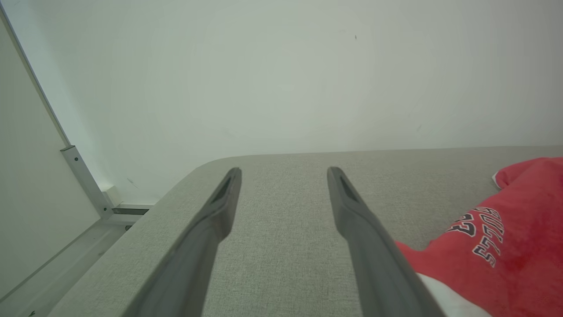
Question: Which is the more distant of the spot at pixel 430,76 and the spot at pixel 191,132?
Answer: My answer is the spot at pixel 191,132.

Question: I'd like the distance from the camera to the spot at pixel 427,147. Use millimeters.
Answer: The camera is 625mm from the spot at pixel 427,147.

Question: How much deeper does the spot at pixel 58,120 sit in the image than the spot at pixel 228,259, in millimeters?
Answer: Around 470mm, I think.

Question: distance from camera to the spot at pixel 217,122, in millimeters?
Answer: 702mm, roughly.

